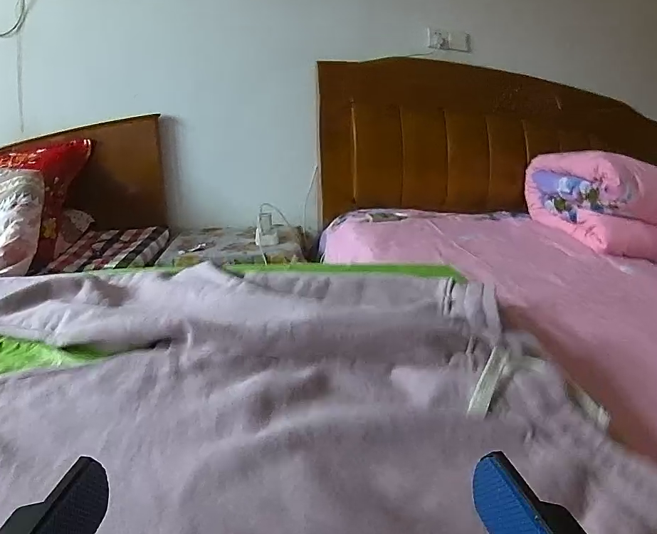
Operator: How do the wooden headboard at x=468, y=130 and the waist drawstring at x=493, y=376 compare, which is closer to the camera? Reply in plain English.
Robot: The waist drawstring is nearer.
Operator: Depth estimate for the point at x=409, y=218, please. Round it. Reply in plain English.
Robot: The point at x=409, y=218 sits about 1.5 m away.
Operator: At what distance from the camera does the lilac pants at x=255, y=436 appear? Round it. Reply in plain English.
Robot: Its depth is about 0.3 m.
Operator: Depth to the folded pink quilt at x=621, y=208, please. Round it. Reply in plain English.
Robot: Maybe 1.1 m.
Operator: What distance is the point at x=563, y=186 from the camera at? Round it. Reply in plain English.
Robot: 1.3 m.
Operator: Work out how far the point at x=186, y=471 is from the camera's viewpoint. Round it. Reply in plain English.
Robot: Around 0.2 m.
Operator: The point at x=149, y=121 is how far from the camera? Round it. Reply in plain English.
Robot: That's 1.6 m.
